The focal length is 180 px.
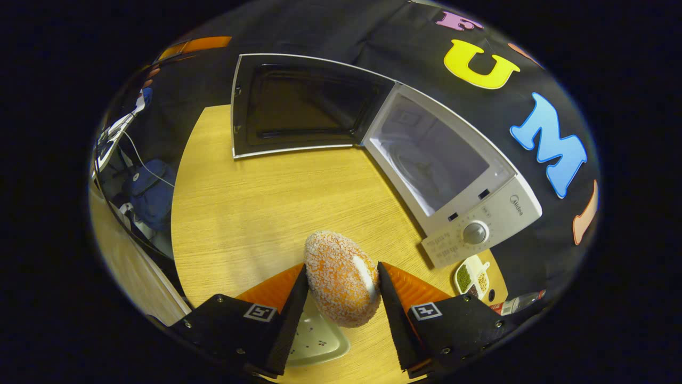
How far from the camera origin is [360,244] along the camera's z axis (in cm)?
27.3

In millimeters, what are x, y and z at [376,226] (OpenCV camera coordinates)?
(67, 66, 310)

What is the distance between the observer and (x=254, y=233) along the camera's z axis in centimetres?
22.4

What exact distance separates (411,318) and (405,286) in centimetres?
3.9

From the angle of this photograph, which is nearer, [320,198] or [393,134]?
[320,198]

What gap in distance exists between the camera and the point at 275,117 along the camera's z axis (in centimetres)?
27.0

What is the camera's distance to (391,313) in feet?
0.26

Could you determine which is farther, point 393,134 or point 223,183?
point 393,134

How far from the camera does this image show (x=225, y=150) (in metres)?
0.30

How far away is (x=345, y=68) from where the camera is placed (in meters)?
0.23

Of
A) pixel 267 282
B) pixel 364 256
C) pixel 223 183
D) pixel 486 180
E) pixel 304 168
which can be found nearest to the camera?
pixel 267 282

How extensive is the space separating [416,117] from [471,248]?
427 millimetres

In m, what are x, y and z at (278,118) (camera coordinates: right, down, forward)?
(-0.119, -0.167, 0.276)

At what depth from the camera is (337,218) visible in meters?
0.29

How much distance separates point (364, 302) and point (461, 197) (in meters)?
0.26

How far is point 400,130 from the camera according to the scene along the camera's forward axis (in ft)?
1.49

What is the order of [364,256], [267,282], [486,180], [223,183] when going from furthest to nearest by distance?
[223,183] > [486,180] > [364,256] > [267,282]

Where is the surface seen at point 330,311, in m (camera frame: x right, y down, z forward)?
(-0.008, 0.095, 0.097)

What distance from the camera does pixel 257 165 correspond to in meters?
0.31

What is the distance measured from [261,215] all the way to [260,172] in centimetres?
10.8

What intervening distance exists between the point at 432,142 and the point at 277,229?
0.49 metres

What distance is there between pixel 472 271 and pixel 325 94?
1.896 ft

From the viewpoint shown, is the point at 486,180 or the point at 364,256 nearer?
the point at 364,256
